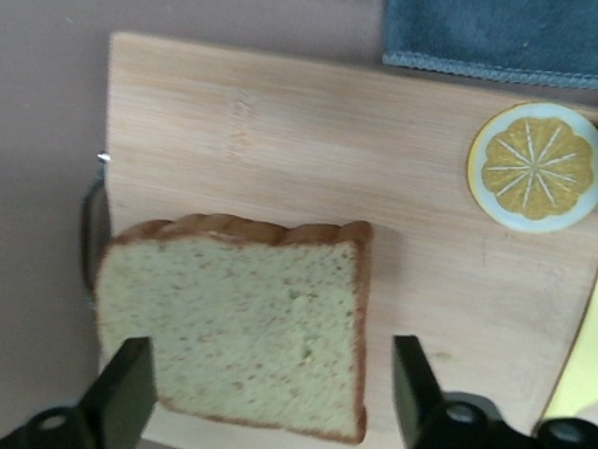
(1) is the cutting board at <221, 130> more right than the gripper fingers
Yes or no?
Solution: no
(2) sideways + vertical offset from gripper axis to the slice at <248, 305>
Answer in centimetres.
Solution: It's 1.8 centimetres left and 2.3 centimetres down.
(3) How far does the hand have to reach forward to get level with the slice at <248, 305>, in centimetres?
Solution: Roughly 9.5 centimetres.
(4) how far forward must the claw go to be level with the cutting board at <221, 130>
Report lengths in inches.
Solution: Around 4.0 inches to go.
